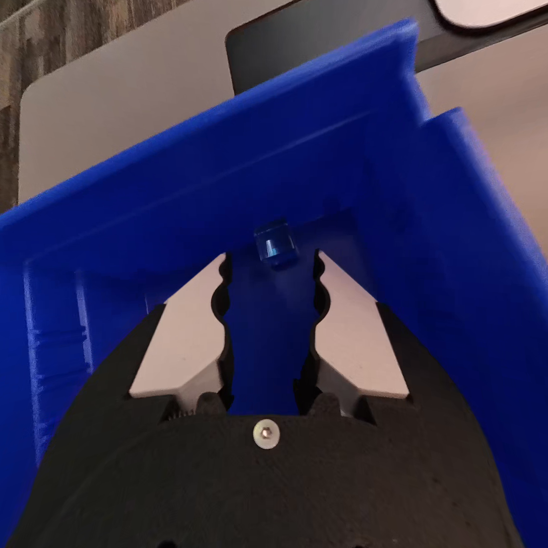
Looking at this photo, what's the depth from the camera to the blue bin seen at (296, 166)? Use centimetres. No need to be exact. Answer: 12 cm
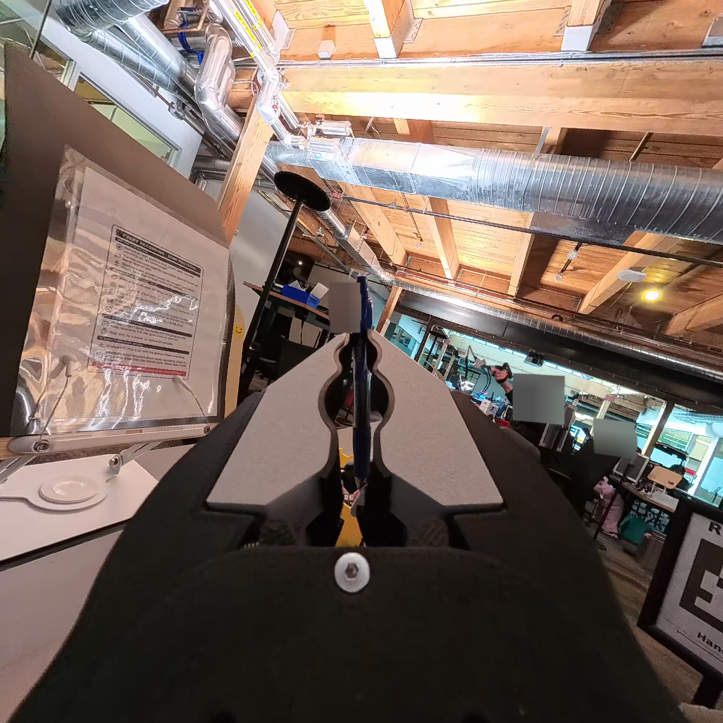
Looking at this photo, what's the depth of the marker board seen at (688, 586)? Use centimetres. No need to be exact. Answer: 64 cm
